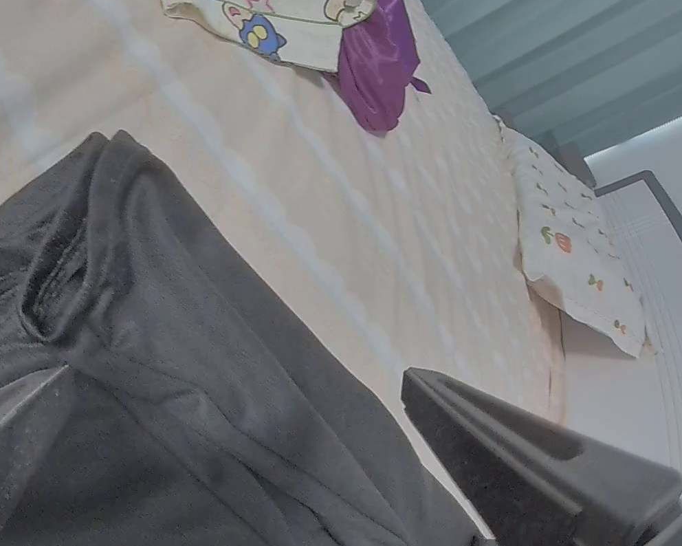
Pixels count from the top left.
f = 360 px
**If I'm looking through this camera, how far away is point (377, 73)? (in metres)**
~0.286 m.

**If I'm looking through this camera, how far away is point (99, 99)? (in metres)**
~0.119 m.

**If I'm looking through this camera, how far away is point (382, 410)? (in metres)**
~0.215 m.

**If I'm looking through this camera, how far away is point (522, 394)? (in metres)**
~0.557 m.

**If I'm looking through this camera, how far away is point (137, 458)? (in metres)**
~0.102 m.

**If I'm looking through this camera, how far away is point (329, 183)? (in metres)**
~0.245 m.

